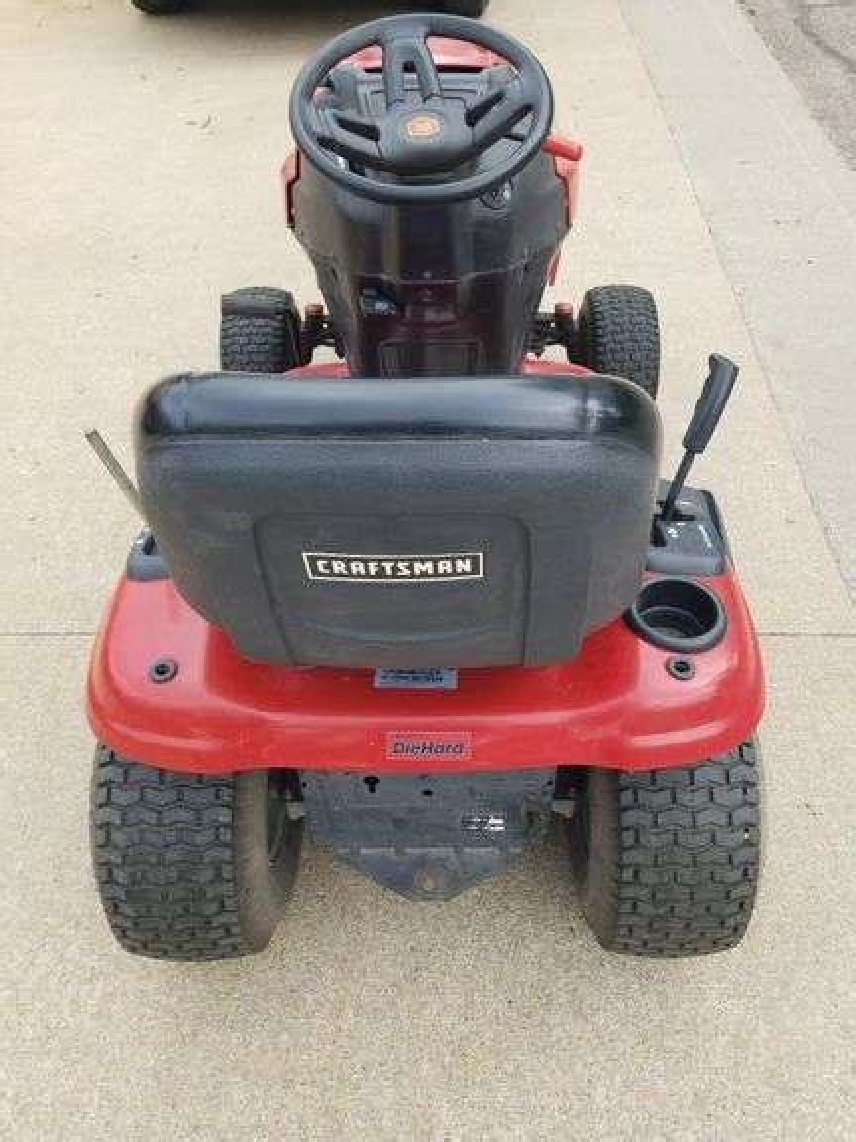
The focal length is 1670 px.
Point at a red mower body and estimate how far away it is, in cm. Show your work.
Pixel: (411, 722)
Edges: (90, 698), (761, 704)
Apparent size = √((761 - 90)² + (704 - 698)²) = 671 px
Real size ≈ 77.0 cm
Depth = focal length · real size / apparent size = 1670 · 77.0 / 671 = 191.6 cm
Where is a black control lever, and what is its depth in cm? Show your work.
Pixel: (702, 425)
Edges: (662, 522), (728, 359)
Apparent size = √((728 - 662)² + (522 - 359)²) = 176 px
Real size ≈ 21.2 cm
Depth = focal length · real size / apparent size = 1670 · 21.2 / 176 = 201.2 cm
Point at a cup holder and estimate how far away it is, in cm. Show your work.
Pixel: (678, 615)
Edges: (631, 607), (724, 625)
Apparent size = √((724 - 631)² + (625 - 607)²) = 95 px
Real size ≈ 11.6 cm
Depth = focal length · real size / apparent size = 1670 · 11.6 / 95 = 203.9 cm
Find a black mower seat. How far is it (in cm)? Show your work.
Pixel: (403, 512)
Edges: (145, 504), (648, 520)
Apparent size = √((648 - 145)² + (520 - 504)²) = 503 px
Real size ≈ 48.9 cm
Depth = focal length · real size / apparent size = 1670 · 48.9 / 503 = 162.4 cm
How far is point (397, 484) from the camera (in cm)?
159.6
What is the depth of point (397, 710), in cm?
191.6
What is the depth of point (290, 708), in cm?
190.9
